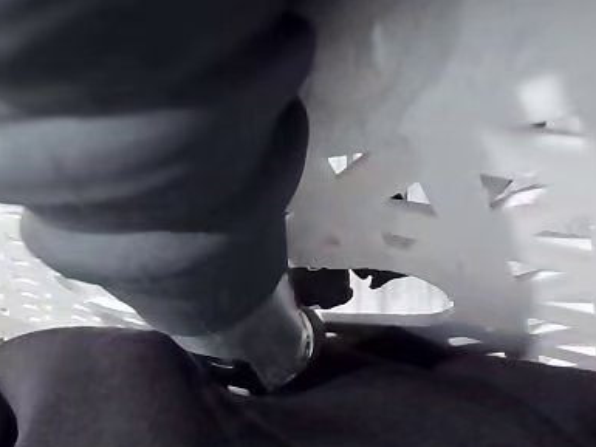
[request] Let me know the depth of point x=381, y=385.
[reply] 9.9 cm
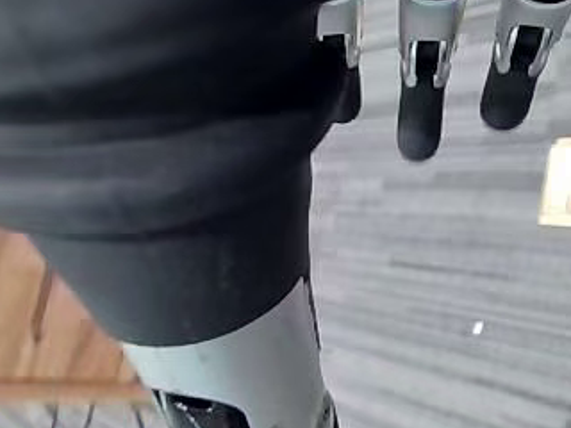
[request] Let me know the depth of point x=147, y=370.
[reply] 7.7 cm
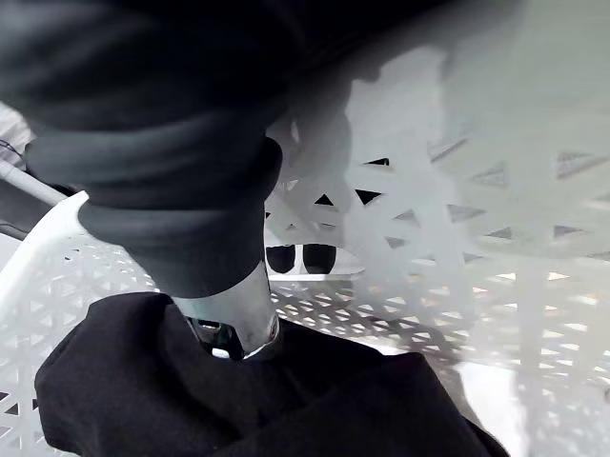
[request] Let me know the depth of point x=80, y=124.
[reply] 4.6 cm
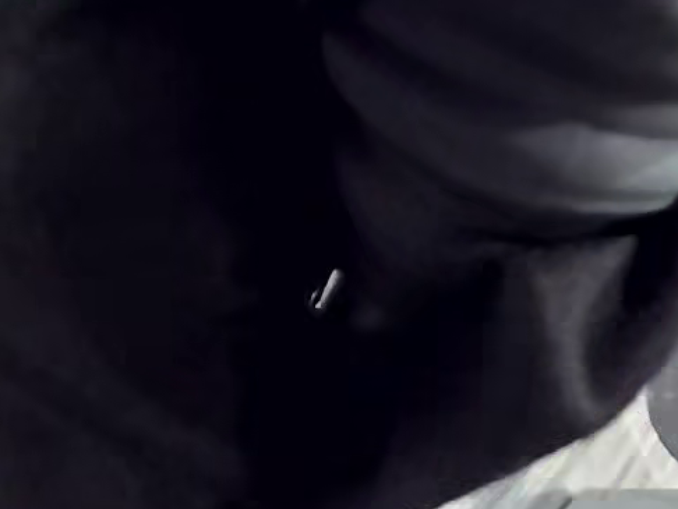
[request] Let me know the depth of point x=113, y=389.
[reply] 11.2 cm
